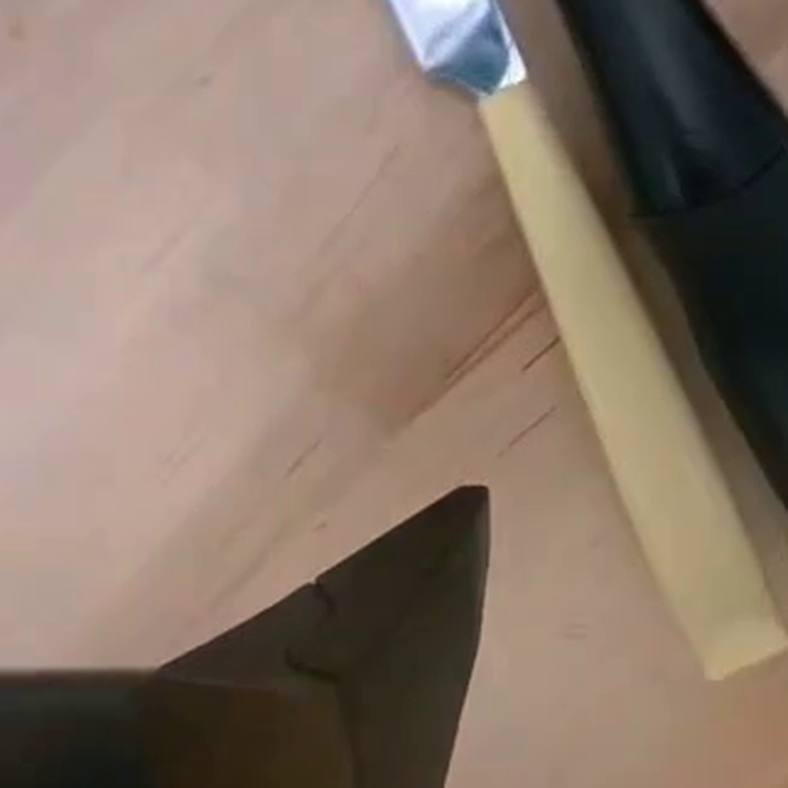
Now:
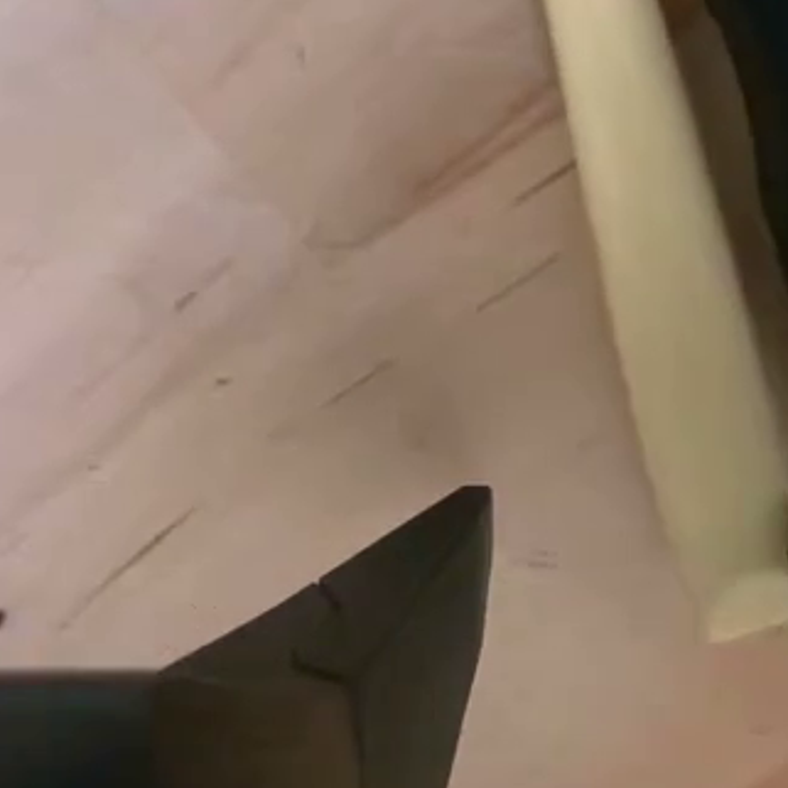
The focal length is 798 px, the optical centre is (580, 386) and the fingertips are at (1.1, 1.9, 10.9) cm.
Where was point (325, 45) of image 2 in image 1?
[374, 277]
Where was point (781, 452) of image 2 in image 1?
[742, 539]
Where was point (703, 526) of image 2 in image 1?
[692, 587]
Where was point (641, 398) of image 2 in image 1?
[628, 488]
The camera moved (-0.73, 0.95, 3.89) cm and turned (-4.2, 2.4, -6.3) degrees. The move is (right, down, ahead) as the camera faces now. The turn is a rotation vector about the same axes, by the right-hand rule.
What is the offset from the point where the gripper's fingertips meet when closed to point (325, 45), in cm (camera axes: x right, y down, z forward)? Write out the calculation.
In image 1: (374, 277)
Lens distortion: small
With the camera's turn undone = (374, 277) rotated by (4.2, -2.4, 6.3) degrees = (352, 191)
Shift in y = 191 - 45 = 146 px
Pixels from centre = 191 - 386 = -195 px
Depth = (focal length * move down - pixels from centre * move ahead) / shift = (798 * 0.95 - (-195) * 3.89) / 146 = (758.1 - (-758.55)) / 146 = 1516.65 / 146 = 10.4 cm
Right of the camera = (x - centre x) * depth / focal length = (325 - 580) * 10.4 / 798 = -3.3 cm
Down from the camera = (y - centre y) * depth / focal length = (45 - 386) * 10.4 / 798 = -4.4 cm
From the fingertips = (right, down, depth) - fingertips = (-3.3, -4.4, 10.4) - (1.1, 1.9, 10.9) = (-4.4, -6.3, -0.5) cm
If I closed now, would that point be between the fingertips? no
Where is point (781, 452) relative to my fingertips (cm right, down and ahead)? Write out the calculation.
In image 1: (742, 539)
Lens distortion: small
With the camera's turn undone = (742, 539) rotated by (4.2, -2.4, 6.3) degrees = (692, 493)
Shift in x = 692 - 781 = -89 px
Pixels from centre = 692 - 580 = 112 px
Depth = (focal length * move right - pixels from centre * move ahead) / shift = (798 * (-0.73) - 112 * 3.89) / (-89) = (-582.54 - 435.68) / (-89) = -1018.22 / (-89) = 11.4 cm
Right of the camera = (x - centre x) * depth / focal length = (781 - 580) * 11.4 / 798 = 2.9 cm
Down from the camera = (y - centre y) * depth / focal length = (452 - 386) * 11.4 / 798 = 0.9 cm
From the fingertips = (right, down, depth) - fingertips = (2.9, 0.9, 11.4) - (1.1, 1.9, 10.9) = (1.8, -1.0, 0.5) cm
If I closed now, would that point be between the fingertips? maybe
